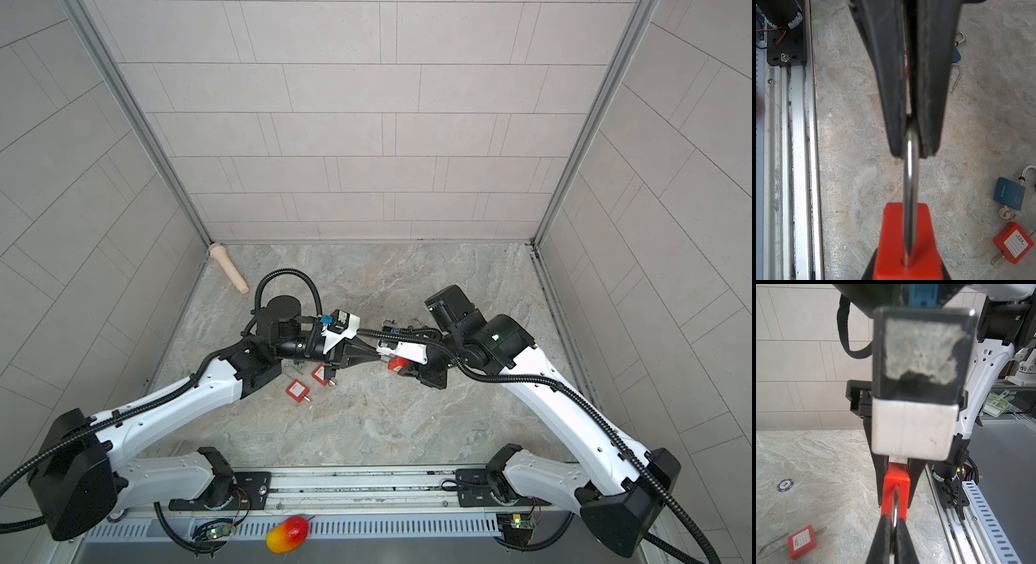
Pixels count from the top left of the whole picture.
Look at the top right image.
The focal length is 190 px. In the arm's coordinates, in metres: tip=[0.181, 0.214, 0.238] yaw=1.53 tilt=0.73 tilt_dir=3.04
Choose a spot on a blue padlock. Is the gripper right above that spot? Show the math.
Blue padlock: pixel (1008, 194)
Spot straight below the gripper: (898, 260)
Offset right in the picture ≈ 0.195 m
Offset up in the picture ≈ 0.042 m
Picture right, in the arm's axes = (cos(yaw), sin(yaw)) = (cos(1.53), sin(1.53)) = (0.041, 0.999)
Picture up, in the arm's axes = (-sin(yaw), cos(yaw)) = (-0.999, 0.041)
Move = offset right · picture right + offset up · picture up = 0.195 · (0.041, 0.999) + 0.042 · (-0.999, 0.041) = (-0.034, 0.197) m
Target = tip + move = (0.181, 0.214) + (-0.034, 0.197) = (0.147, 0.411) m
Length of the move = √((-0.034)² + 0.197²) = 0.200 m
Lined up (within 0.02 m)? 0.200 ≥ 0.02, so no
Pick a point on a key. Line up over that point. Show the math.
Key: pixel (1005, 214)
Spot straight below the gripper: (898, 260)
Offset right in the picture ≈ 0.195 m
Offset up in the picture ≈ 0.010 m
Picture right, in the arm's axes = (cos(yaw), sin(yaw)) = (cos(1.53), sin(1.53)) = (0.041, 0.999)
Picture up, in the arm's axes = (-sin(yaw), cos(yaw)) = (-0.999, 0.041)
Move = offset right · picture right + offset up · picture up = 0.195 · (0.041, 0.999) + 0.010 · (-0.999, 0.041) = (-0.002, 0.195) m
Target = tip + move = (0.181, 0.214) + (-0.002, 0.195) = (0.179, 0.409) m
Length of the move = √((-0.002)² + 0.195²) = 0.195 m
Lined up before the move (within 0.02 m)? 0.195 ≥ 0.02, so no
